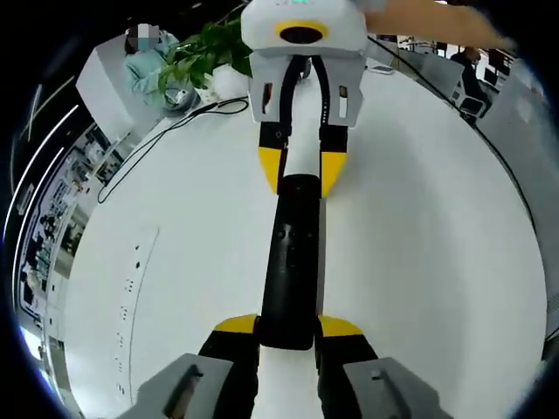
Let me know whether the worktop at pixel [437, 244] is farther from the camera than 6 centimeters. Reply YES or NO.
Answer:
YES
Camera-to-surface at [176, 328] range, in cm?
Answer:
14.1 centimeters
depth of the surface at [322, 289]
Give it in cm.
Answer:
14.0 centimeters
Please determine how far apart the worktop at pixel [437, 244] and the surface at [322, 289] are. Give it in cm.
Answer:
11.8 centimeters
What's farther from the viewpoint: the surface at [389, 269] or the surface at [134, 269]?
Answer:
The surface at [134, 269]
